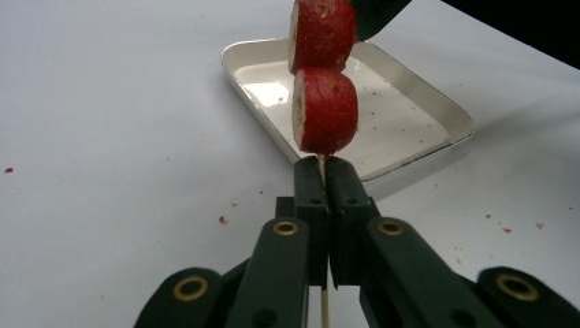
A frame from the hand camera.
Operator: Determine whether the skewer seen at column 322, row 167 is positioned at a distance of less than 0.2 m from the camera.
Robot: yes
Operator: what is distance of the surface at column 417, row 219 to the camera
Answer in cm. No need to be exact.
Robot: About 17 cm.
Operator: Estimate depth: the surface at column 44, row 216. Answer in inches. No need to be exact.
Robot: It's roughly 5 in from the lens.
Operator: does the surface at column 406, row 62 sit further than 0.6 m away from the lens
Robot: no
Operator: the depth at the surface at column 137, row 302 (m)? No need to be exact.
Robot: I'd say 0.11 m.
